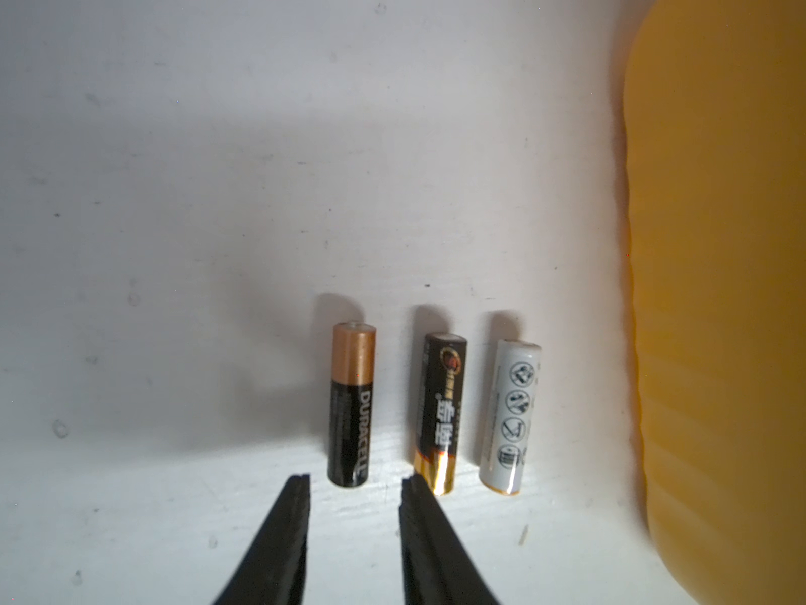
<question>How much more forward travel do the fingers need to be level with the white battery at (x=519, y=356)?</question>
<answer>About 2.9 cm.</answer>
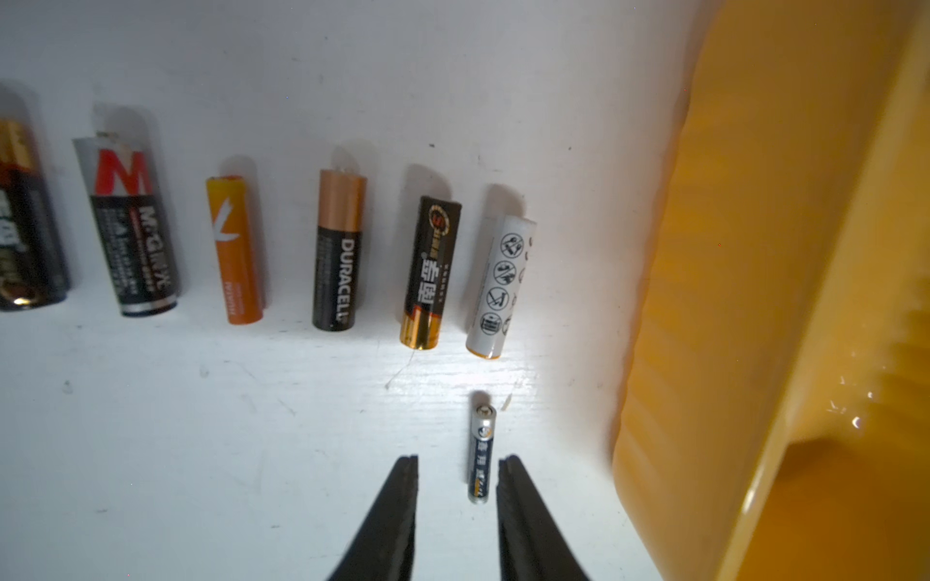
<question>How much more forward travel do the fingers need to be level with the orange battery at (x=224, y=188)?</question>
<answer>About 3.4 cm.</answer>
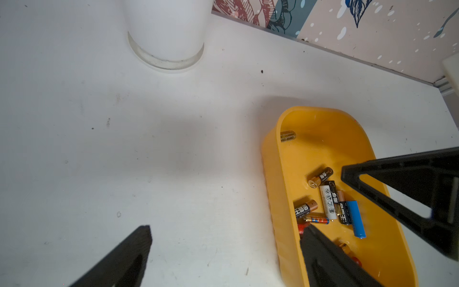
<question>How much more forward travel do the fingers need to be level with the blue battery at (x=356, y=218)?</question>
<answer>About 10.8 cm.</answer>
